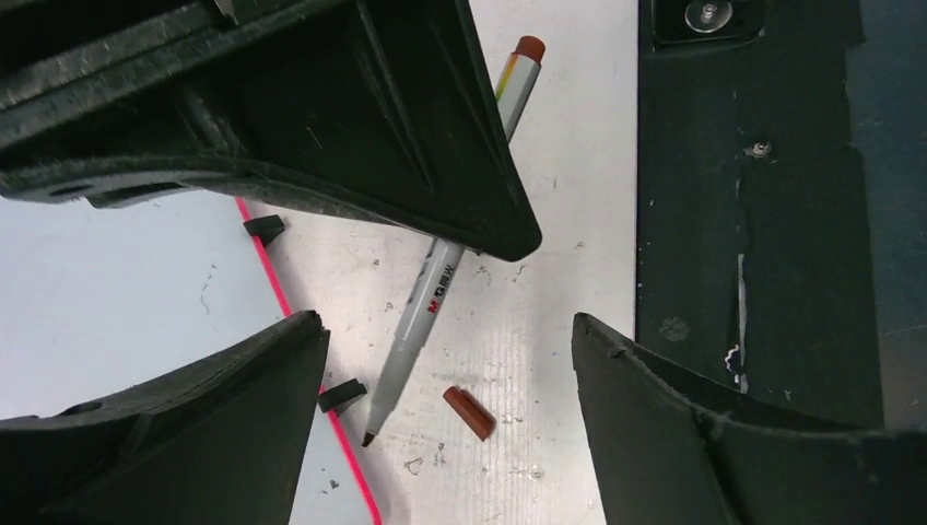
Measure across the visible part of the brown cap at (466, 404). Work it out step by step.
Physical span ~ 4.2 cm
Opposite edges: (450, 387), (492, 434)
Span in pixels = sqrt((492 - 450)**2 + (434 - 387)**2) = 63 px
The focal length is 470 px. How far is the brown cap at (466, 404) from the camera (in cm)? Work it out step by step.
Distance = focal length * physical span / span in pixels = 470 * 4.2 / 63 = 31.3 cm
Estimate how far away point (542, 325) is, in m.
0.330
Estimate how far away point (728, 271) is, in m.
0.302
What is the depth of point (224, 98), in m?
0.098
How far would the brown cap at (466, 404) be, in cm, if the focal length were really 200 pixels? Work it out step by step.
Distance = focal length * physical span / span in pixels = 200 * 4.2 / 63 = 13.3 cm
